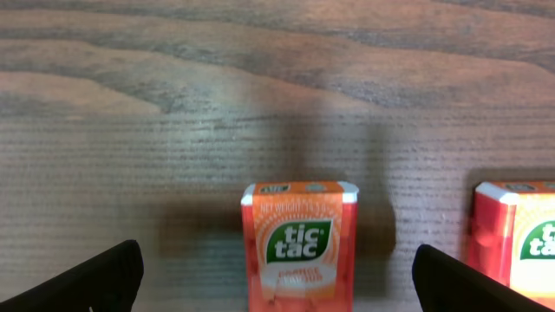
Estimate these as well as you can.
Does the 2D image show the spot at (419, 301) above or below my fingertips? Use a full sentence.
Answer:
The spot at (419, 301) appears below the fingertips in the 2D image.
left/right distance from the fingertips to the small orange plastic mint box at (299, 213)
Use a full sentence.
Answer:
The lateral offset of the small orange plastic mint box at (299, 213) from the gripper fingertips is 0.3 inches to the right.
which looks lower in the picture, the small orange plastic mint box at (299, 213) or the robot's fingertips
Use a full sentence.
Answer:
The robot's fingertips are lower in the picture.
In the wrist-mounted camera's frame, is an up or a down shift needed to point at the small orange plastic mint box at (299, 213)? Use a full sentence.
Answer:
Per the wrist feed, pointing the jaws at the small orange plastic mint box at (299, 213) needs a move up.
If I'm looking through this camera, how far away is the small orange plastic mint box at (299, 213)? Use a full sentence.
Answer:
The estimated depth of the small orange plastic mint box at (299, 213) from the camera is 3.6 inches.
